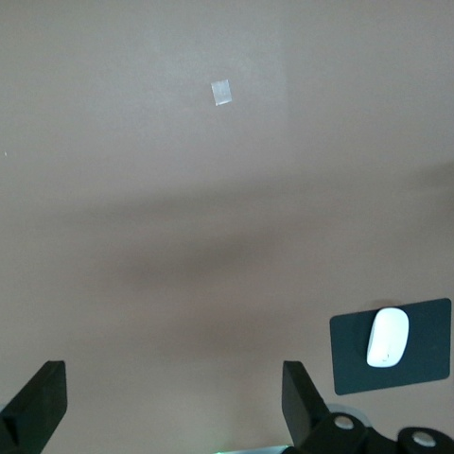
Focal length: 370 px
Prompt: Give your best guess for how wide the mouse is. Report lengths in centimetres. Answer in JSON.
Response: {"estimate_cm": 6.2}

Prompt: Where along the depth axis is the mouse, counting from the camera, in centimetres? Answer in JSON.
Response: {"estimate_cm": 60.7}

